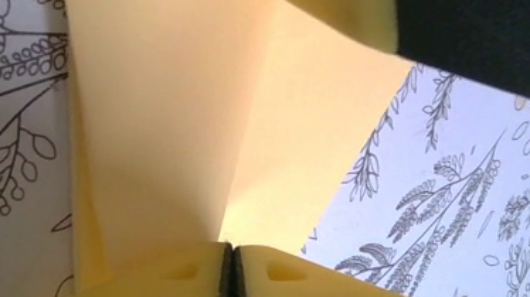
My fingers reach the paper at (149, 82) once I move one centimetre left, three centimetres up and one centimetre forward.
